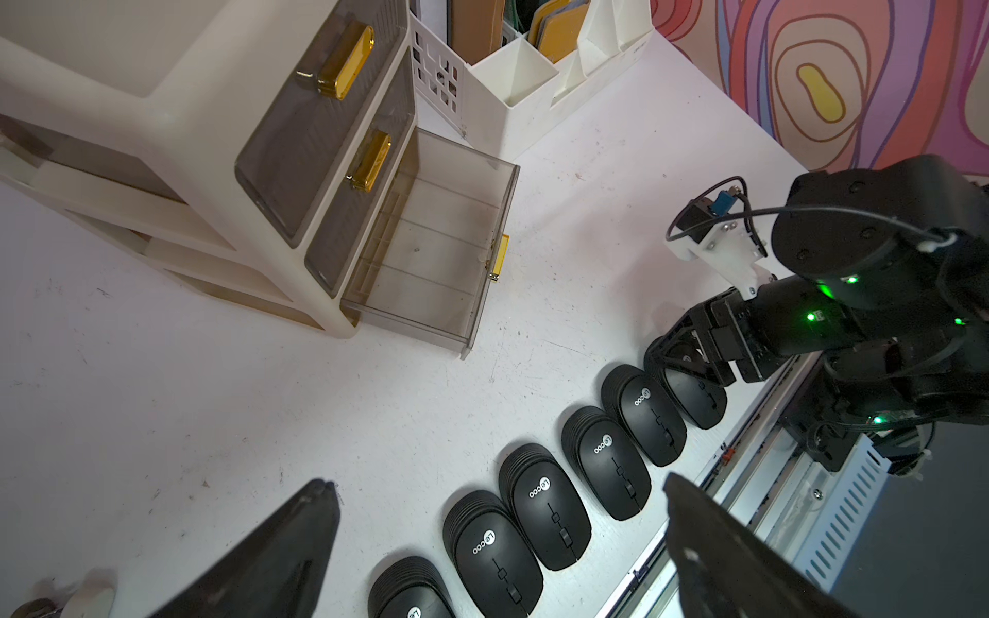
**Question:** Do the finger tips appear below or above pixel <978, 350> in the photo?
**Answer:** The finger tips appear below pixel <978, 350> in the photo.

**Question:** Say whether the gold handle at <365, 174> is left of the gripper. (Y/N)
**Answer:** Y

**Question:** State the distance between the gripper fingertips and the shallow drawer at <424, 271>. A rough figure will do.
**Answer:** The gap is 30 centimeters.

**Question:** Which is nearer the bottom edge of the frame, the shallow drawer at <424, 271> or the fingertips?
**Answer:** The fingertips are closer to the bottom edge than the shallow drawer at <424, 271>.

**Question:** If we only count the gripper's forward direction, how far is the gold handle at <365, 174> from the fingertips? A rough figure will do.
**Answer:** The gold handle at <365, 174>: 20 centimeters.

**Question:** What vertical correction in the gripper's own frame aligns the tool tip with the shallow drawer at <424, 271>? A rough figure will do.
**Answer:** The gripper should go 5 centimeters down.

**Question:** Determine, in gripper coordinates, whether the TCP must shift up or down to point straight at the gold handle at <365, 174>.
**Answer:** Move the gripper up.

